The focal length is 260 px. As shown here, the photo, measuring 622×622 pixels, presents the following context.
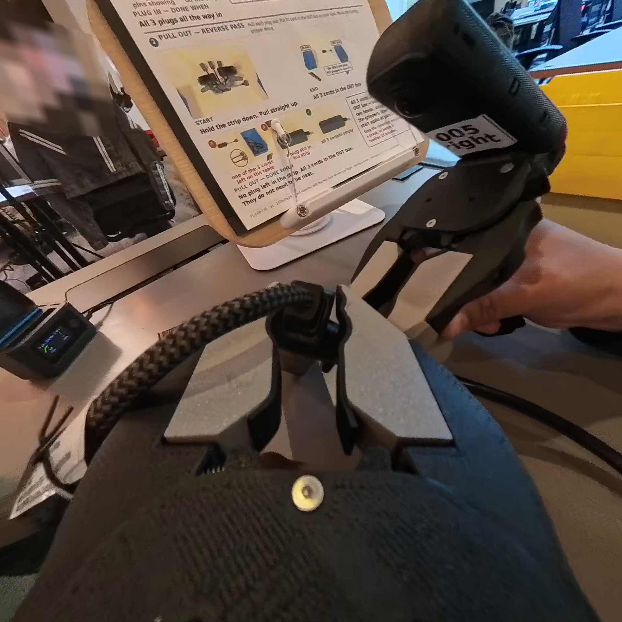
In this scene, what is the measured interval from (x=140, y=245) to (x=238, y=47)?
393mm

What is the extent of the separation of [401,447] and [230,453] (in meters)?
0.040

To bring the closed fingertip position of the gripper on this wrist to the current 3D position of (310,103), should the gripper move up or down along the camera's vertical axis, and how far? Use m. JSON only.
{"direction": "up", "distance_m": 0.206}

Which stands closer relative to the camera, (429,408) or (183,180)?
(429,408)

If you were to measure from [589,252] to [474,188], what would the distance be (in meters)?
0.075

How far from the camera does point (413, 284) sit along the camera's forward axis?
14.5cm

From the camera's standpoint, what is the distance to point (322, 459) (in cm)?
18.0

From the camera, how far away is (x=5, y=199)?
1.219 meters

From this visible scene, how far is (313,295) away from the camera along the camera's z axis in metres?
0.120

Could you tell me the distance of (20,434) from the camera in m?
0.238

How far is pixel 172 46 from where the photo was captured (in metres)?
0.216

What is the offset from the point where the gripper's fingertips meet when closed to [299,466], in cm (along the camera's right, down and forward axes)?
(-0.7, 12.0, 2.6)

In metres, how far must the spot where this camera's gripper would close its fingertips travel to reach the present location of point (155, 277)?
0.357

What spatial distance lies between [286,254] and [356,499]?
350 mm

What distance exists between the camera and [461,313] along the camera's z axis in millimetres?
148

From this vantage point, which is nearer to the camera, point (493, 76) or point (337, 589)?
point (337, 589)

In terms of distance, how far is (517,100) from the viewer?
0.388ft

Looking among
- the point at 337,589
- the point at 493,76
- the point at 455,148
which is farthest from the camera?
the point at 455,148

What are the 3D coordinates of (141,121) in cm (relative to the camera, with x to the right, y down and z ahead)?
(-141.7, -158.5, 218.4)

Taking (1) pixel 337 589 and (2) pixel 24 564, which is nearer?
(1) pixel 337 589

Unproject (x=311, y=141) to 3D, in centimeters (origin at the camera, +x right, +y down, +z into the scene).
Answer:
(0.1, -18.0, 27.8)

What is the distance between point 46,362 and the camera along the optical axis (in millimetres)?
271

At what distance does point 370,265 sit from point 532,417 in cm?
14.9

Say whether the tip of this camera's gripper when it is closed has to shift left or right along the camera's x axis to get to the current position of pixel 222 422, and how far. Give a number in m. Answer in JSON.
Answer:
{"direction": "left", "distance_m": 0.022}

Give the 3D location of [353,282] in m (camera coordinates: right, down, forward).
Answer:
(0.031, -0.021, 0.187)

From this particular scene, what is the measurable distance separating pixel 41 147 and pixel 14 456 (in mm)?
1667

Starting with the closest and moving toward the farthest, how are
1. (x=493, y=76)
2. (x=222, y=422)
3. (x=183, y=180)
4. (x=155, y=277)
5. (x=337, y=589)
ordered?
1. (x=337, y=589)
2. (x=222, y=422)
3. (x=493, y=76)
4. (x=183, y=180)
5. (x=155, y=277)
